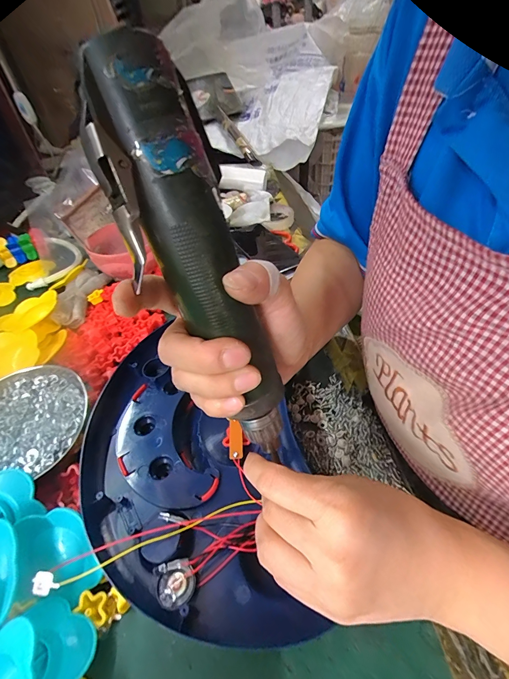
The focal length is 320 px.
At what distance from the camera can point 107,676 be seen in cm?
22.1

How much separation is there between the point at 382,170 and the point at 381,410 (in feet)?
0.642

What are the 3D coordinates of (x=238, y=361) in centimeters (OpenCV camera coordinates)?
(-0.8, 1.1, 16.3)

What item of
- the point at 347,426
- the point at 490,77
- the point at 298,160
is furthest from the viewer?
the point at 298,160

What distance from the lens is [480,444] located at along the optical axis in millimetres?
176

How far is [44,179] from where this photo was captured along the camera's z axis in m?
0.716

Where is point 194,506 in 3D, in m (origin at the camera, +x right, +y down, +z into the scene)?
(-0.050, 0.138, 0.265)

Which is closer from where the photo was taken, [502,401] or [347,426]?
[502,401]

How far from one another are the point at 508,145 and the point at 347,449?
26.0cm

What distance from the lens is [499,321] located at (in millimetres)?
153

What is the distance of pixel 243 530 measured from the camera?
24.6cm

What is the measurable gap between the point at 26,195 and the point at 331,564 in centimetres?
90.8

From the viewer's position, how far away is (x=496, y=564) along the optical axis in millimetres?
160

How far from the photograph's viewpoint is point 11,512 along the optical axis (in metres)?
0.255

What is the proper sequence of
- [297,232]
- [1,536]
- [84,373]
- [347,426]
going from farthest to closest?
[297,232]
[84,373]
[347,426]
[1,536]

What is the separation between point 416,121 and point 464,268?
0.351 feet

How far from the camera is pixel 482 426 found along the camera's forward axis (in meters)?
0.170

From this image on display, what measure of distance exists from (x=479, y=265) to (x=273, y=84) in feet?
3.535

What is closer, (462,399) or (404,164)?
(462,399)

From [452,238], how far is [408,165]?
7.3 centimetres

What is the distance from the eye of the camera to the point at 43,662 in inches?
8.38

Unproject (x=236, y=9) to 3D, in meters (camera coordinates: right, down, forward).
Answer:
(-0.050, -0.928, 0.899)
